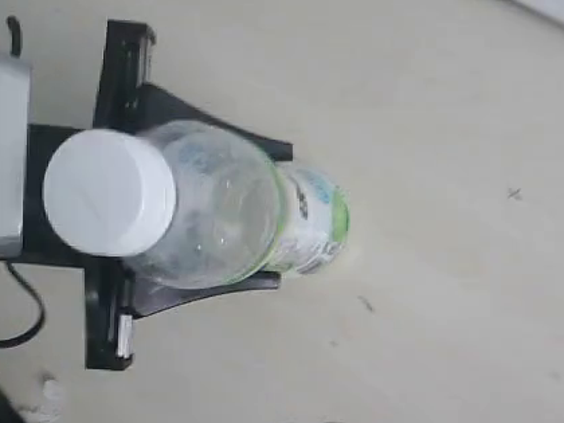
### In the real world, how wide is the cap @ <109, 192> (inches)?
1.7

### Quick check: width of the bottle @ <180, 199> (inches)?
2.5

### Please tell me the depth of the cap @ <109, 192> as seen from the camera. Use inches.
8.2

